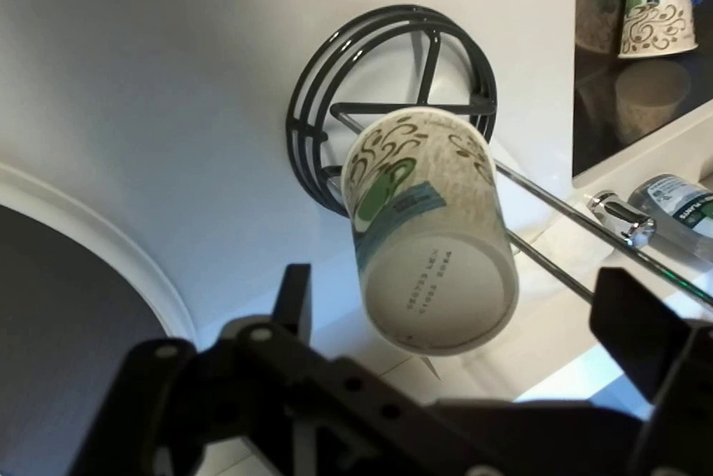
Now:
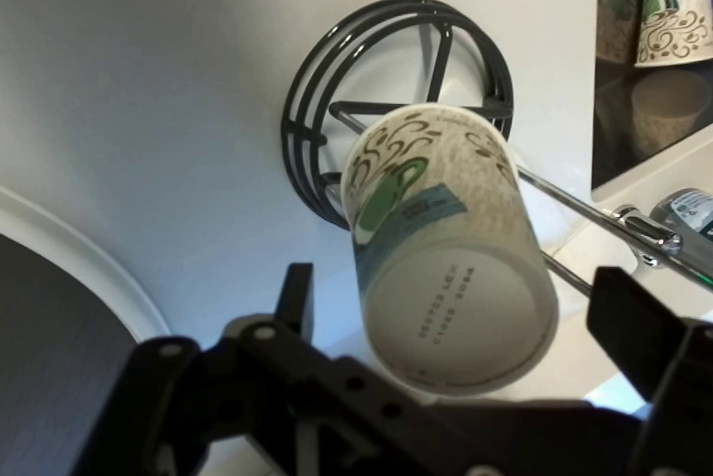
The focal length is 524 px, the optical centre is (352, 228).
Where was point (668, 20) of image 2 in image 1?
[649, 13]
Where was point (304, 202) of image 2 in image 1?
[307, 192]
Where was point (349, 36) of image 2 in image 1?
[348, 42]
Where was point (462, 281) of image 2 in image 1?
[442, 262]
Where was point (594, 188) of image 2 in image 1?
[576, 175]
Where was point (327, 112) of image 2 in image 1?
[328, 112]
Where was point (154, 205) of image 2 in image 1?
[173, 195]
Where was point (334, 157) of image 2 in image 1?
[334, 152]
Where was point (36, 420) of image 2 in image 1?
[69, 388]
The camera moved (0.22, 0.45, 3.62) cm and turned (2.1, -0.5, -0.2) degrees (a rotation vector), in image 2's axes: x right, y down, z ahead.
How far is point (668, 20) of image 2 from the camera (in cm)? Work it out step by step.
In image 1: (649, 13)
Lens distortion: small
Without the rotation = (649, 13) rotated by (-2.1, 0.5, 0.2) degrees = (652, 35)
Parallax in x = 652 − 668 = -16 px
Pixels from centre = 652 − 352 = 300 px
Depth = (focal length × move right − pixels from centre × move ahead) ÷ parallax = (524 × 0.22 − 300 × 3.62) ÷ (-16) = (115.28 − 1086) ÷ (-16) = -970.72 ÷ (-16) = 60.7 cm
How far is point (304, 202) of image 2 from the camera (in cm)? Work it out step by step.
In image 1: (307, 192)
Lens distortion: small
Without the rotation = (307, 192) rotated by (-2.1, 0.5, 0.2) degrees = (312, 211)
Parallax in y = 211 − 202 = 9 px, too small to triangulate
Depth ≈ 34.9 cm
